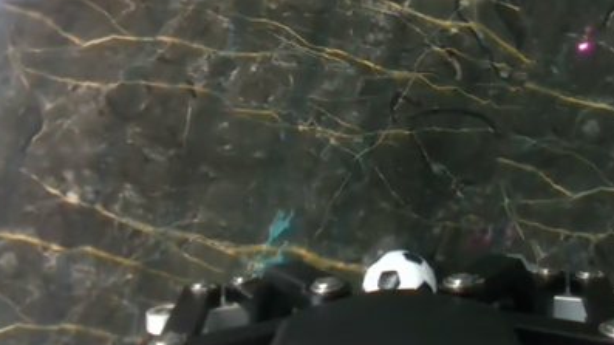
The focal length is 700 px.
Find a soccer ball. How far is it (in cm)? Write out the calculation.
Pixel: (399, 271)
Edge pixels: (367, 271), (432, 271)
Size in the image = 432 - 367 = 65 px
True size ≈ 3.1 cm
Depth = focal length × true size / size in the image = 700 × 3.1 / 65 = 33.4 cm
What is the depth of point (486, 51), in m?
0.361
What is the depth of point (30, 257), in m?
0.343
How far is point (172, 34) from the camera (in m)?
0.350
